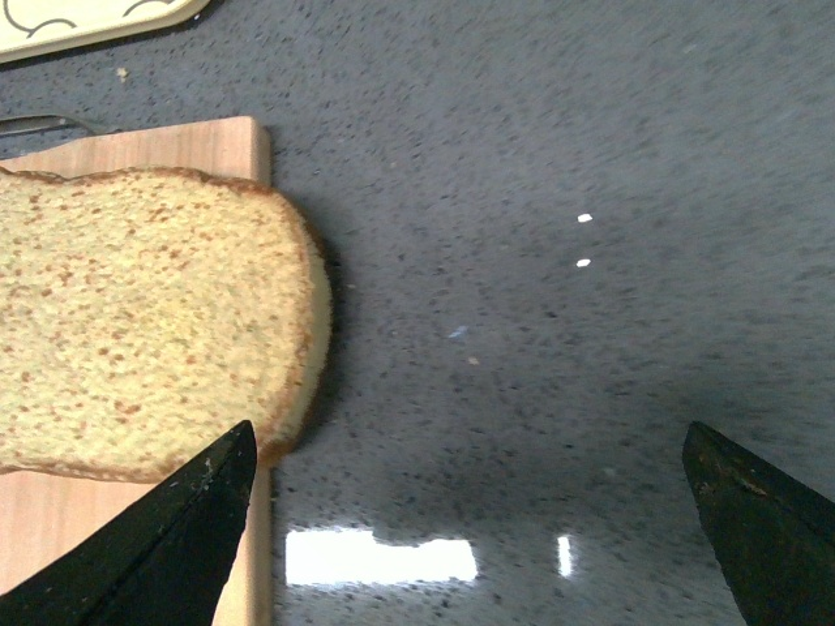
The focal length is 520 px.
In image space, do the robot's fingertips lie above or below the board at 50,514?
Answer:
Above
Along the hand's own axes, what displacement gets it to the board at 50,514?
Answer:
Left: 13.9cm; down: 8.2cm; forward: 4.8cm
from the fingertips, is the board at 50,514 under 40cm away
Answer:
Yes
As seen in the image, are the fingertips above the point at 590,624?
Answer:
Yes
